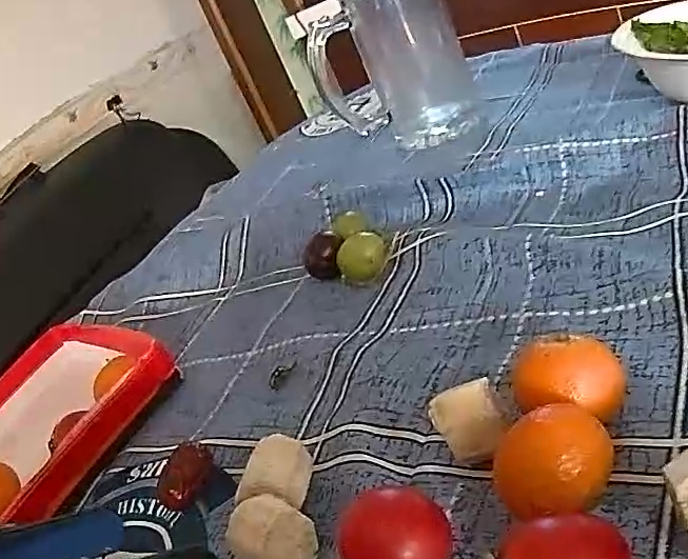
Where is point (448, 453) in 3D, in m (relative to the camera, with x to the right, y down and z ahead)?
(0.036, 0.060, 0.218)

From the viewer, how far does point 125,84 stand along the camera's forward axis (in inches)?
65.66

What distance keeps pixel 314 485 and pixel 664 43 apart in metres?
0.38

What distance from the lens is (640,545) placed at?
15.0 cm

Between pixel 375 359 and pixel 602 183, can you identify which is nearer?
pixel 375 359

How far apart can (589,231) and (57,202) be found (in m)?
1.24

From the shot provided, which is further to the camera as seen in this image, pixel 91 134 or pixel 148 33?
pixel 148 33

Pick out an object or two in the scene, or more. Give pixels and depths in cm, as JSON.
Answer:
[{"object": "red-rimmed white tray", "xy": [102, 344], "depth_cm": 44.7}, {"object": "black sofa", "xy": [25, 238], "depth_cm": 122.5}]

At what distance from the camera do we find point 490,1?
1.16 metres

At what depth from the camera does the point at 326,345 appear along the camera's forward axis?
1.045 feet

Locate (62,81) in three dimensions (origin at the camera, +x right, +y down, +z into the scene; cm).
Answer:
(-75.0, -54.4, 152.5)

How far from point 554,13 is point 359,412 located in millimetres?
1074

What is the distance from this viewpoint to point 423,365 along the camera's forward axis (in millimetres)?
267

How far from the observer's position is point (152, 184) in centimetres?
142.6

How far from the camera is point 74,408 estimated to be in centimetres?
41.4

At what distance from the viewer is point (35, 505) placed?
0.975ft

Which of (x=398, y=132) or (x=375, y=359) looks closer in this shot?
(x=375, y=359)

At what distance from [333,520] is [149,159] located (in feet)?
4.46
